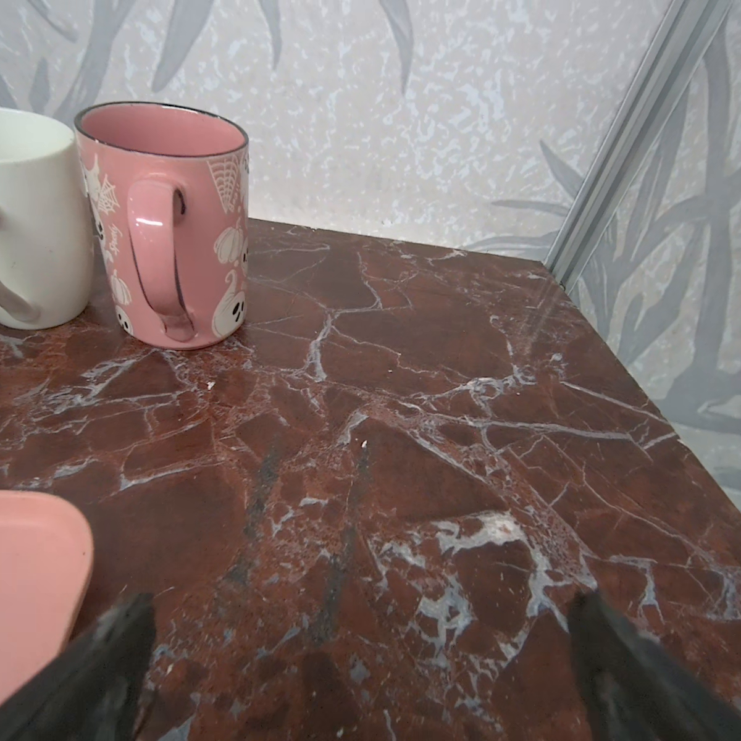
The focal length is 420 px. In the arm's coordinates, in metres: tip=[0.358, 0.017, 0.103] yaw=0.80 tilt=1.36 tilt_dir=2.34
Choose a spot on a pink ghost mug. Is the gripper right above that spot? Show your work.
Pink ghost mug: pixel (164, 158)
Spot straight below the gripper: (318, 731)
Gap right in the picture ~ -0.102 m
Gap up in the picture ~ 0.171 m
Picture right, in the arm's axes = (cos(yaw), sin(yaw)) = (cos(0.80), sin(0.80)) = (0.697, 0.717)
Picture up, in the arm's axes = (-sin(yaw), cos(yaw)) = (-0.717, 0.697)
Move = gap right * picture right + gap up * picture up = -0.102 * (0.697, 0.717) + 0.171 * (-0.717, 0.697) = (-0.194, 0.046) m
Goal = tip + move = (0.358, 0.017) + (-0.194, 0.046) = (0.164, 0.063) m
Distance to move = sqrt((-0.194)**2 + 0.046**2) = 0.199 m
Lined up (within 0.02 m)? 0.199 >= 0.02, so no
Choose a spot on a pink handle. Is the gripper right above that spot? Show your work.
Pink handle: pixel (156, 209)
Spot straight below the gripper: (318, 731)
Gap right in the picture ~ -0.098 m
Gap up in the picture ~ 0.144 m
Picture right, in the arm's axes = (cos(yaw), sin(yaw)) = (cos(0.80), sin(0.80)) = (0.697, 0.717)
Picture up, in the arm's axes = (-sin(yaw), cos(yaw)) = (-0.717, 0.697)
Move = gap right * picture right + gap up * picture up = -0.098 * (0.697, 0.717) + 0.144 * (-0.717, 0.697) = (-0.172, 0.030) m
Goal = tip + move = (0.358, 0.017) + (-0.172, 0.030) = (0.186, 0.047) m
Distance to move = sqrt((-0.172)**2 + 0.030**2) = 0.175 m
Lined up (within 0.02 m)? 0.175 >= 0.02, so no
